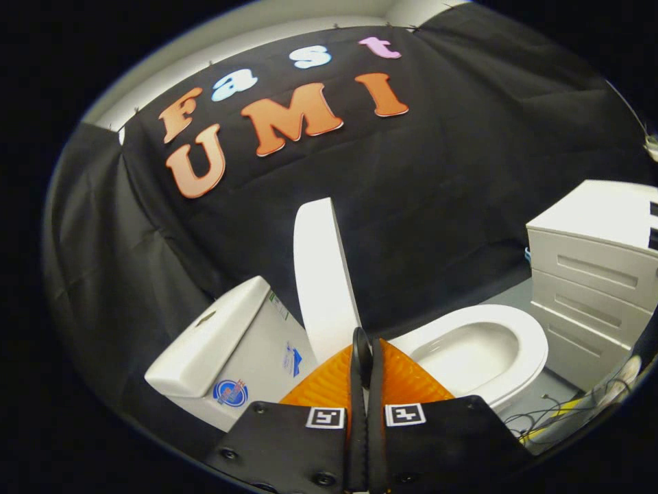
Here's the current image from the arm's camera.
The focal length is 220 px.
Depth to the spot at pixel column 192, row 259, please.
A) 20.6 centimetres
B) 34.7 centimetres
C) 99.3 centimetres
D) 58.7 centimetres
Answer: C
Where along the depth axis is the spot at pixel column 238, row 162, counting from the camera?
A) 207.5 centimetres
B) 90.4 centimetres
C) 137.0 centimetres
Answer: B
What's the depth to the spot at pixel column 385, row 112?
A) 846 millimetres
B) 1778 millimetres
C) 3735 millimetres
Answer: A
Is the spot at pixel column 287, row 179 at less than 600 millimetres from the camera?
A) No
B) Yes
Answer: A
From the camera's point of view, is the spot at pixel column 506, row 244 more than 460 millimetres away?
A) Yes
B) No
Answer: A
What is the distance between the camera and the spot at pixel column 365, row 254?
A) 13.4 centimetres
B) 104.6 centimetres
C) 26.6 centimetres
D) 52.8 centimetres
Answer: B
